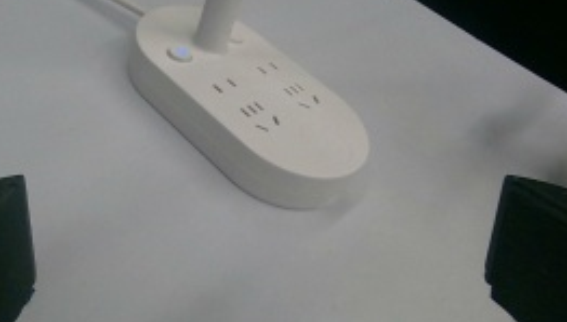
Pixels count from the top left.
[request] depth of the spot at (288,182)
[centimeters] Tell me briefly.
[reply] In camera coordinates, the spot at (288,182) has a depth of 26.5 cm.
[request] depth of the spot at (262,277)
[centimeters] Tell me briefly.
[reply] In camera coordinates, the spot at (262,277) has a depth of 24.4 cm.
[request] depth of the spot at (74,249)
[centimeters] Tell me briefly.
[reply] In camera coordinates, the spot at (74,249) has a depth of 21.1 cm.
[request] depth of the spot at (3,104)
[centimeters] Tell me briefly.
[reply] In camera coordinates, the spot at (3,104) has a depth of 25.1 cm.
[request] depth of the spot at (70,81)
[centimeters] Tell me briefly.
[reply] In camera coordinates, the spot at (70,81) has a depth of 28.6 cm.
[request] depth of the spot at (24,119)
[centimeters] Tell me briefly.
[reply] In camera coordinates, the spot at (24,119) has a depth of 25.1 cm.
